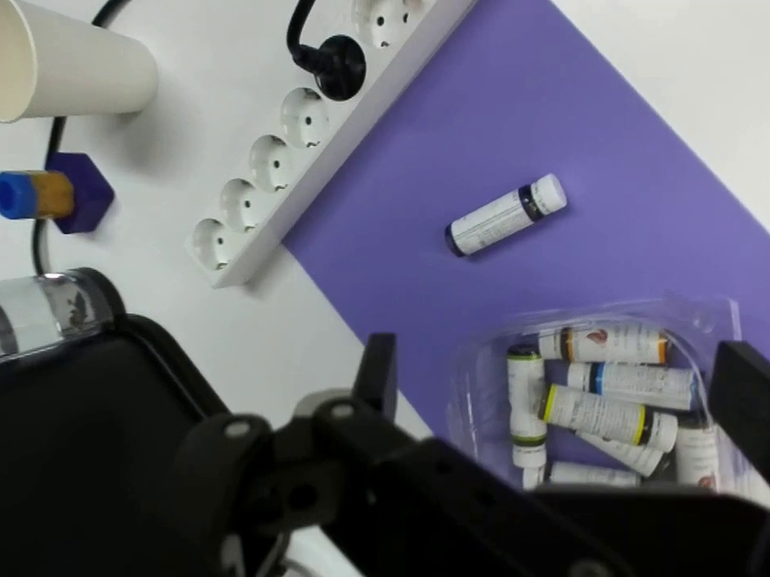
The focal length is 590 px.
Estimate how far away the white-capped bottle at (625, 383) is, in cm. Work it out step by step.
True span ≈ 7.5 cm
Edge pixels: (567, 377), (696, 391)
Span in pixels = √((696 - 567)² + (391 - 377)²) = 130 px
Depth = focal length × true span / span in pixels = 590 × 7.5 / 130 = 34.0 cm
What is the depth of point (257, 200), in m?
0.438
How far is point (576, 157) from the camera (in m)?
0.365
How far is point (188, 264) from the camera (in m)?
0.519
